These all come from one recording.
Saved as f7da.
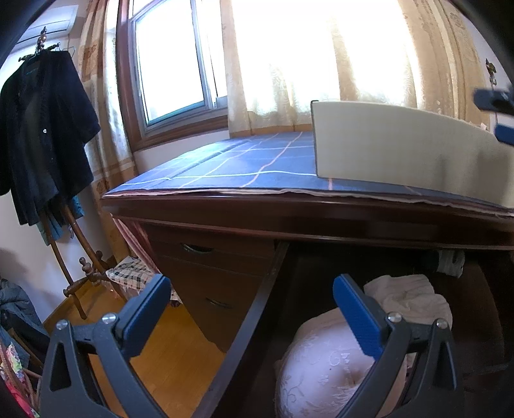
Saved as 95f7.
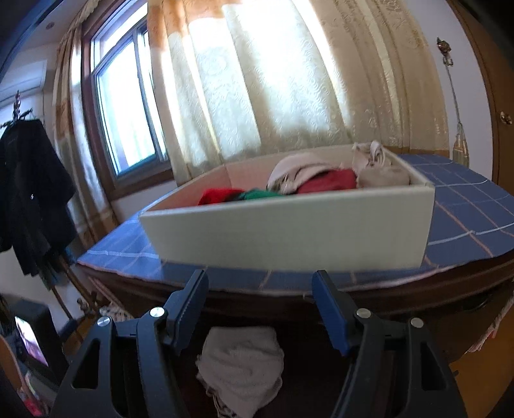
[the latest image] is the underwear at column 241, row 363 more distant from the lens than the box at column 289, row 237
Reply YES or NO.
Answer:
YES
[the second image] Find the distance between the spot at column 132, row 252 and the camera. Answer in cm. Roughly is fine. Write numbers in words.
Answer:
Thirty-five centimetres
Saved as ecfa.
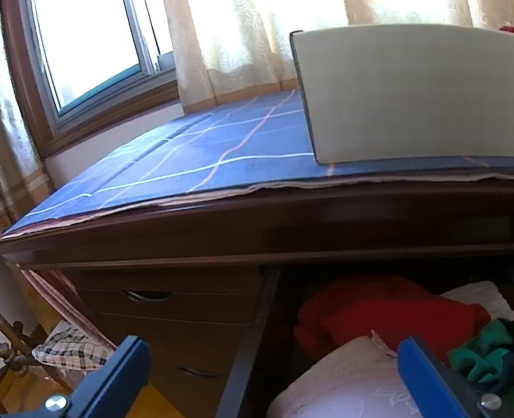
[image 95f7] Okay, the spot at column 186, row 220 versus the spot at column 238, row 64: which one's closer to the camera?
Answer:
The spot at column 186, row 220
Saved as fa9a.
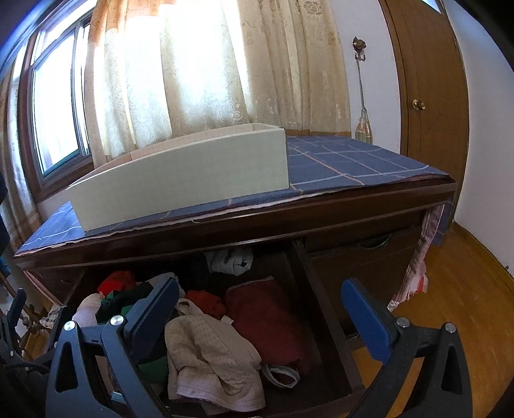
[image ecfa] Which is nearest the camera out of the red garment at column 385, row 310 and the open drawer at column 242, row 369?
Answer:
The open drawer
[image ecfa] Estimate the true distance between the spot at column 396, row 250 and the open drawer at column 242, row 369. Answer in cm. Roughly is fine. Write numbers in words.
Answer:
Twelve centimetres
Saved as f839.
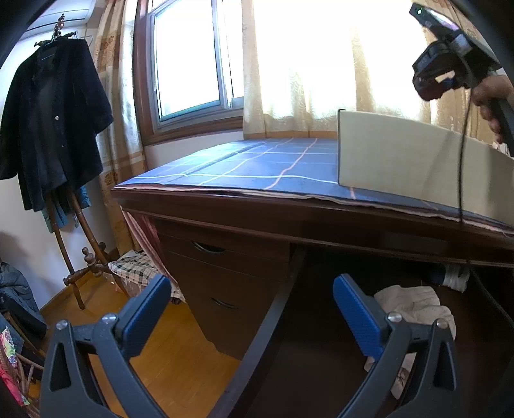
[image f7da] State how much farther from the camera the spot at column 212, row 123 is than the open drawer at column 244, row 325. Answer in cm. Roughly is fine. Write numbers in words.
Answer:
Sixty-five centimetres
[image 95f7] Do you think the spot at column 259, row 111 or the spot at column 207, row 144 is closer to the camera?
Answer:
The spot at column 259, row 111
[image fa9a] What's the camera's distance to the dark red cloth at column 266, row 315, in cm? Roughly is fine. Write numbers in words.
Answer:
Twenty-two centimetres
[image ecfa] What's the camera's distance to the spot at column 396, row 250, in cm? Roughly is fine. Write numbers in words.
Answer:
Seventeen centimetres
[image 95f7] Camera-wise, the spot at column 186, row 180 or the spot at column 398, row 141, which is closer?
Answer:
The spot at column 398, row 141
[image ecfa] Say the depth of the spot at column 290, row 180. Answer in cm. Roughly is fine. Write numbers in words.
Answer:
Seventeen centimetres
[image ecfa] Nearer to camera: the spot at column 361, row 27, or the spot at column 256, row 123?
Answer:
The spot at column 361, row 27
